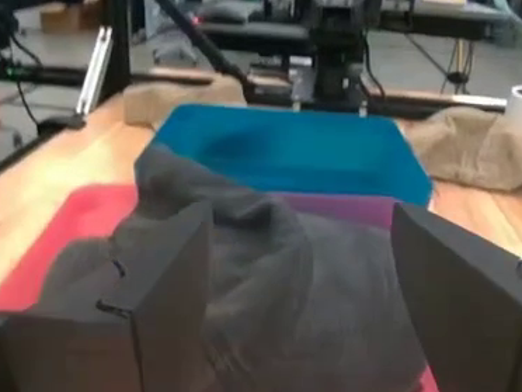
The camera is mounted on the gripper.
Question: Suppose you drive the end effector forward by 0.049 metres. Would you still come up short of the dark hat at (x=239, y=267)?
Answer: Yep.

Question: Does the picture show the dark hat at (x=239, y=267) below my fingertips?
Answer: Yep.

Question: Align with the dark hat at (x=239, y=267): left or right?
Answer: From what I can see, left.

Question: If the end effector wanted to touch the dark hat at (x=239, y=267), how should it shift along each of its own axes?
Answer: The gripper should go 0.024 metres to the left, 0.092 metres down and 0.108 metres forward.

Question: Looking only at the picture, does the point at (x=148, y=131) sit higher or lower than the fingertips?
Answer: The point at (x=148, y=131) is higher in the picture.

